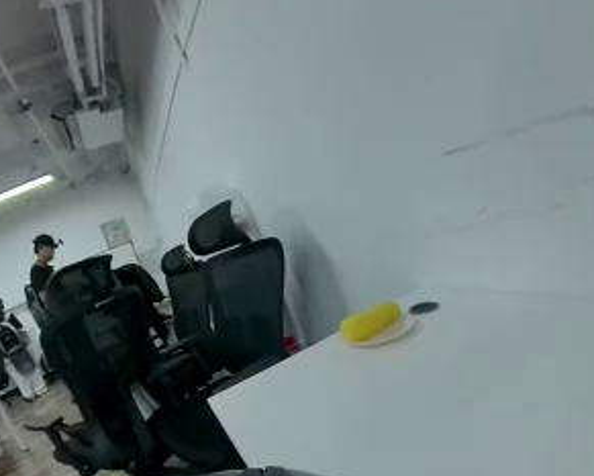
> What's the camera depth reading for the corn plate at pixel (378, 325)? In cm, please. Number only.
61.0
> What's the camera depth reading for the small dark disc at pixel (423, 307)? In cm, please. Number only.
68.2
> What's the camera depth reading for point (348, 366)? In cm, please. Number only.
51.7
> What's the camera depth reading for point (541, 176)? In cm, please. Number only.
50.9
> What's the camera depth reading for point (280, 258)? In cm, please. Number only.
117.4
